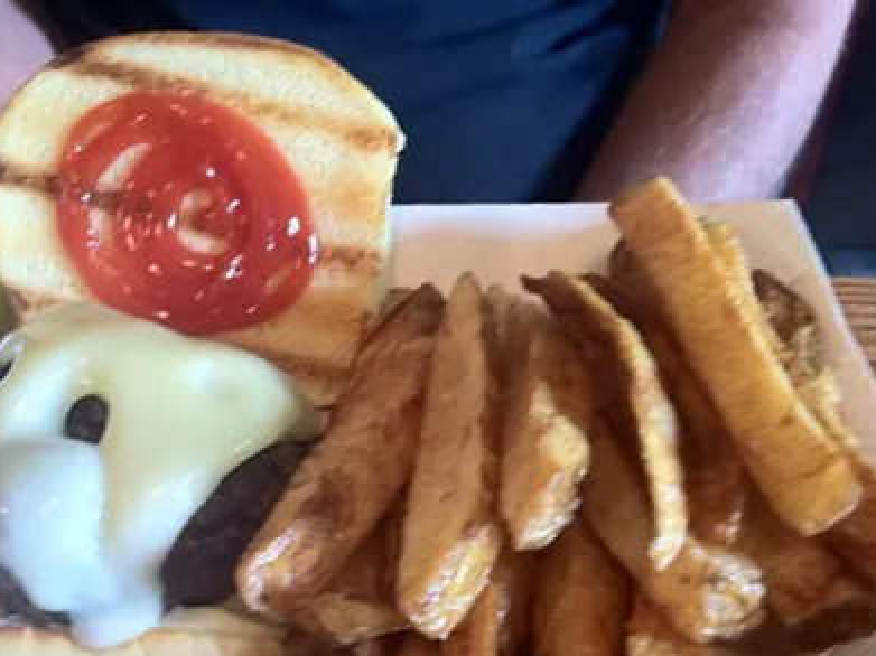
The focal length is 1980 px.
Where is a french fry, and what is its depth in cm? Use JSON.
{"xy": [451, 478], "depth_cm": 46.9}
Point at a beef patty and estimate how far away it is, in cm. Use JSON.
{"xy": [182, 560], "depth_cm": 49.2}
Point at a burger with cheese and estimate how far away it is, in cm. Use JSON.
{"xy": [140, 383], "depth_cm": 50.5}
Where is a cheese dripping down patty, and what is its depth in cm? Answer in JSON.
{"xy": [106, 484], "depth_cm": 49.3}
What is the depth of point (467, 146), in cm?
70.7
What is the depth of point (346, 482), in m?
0.483
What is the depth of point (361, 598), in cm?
47.6
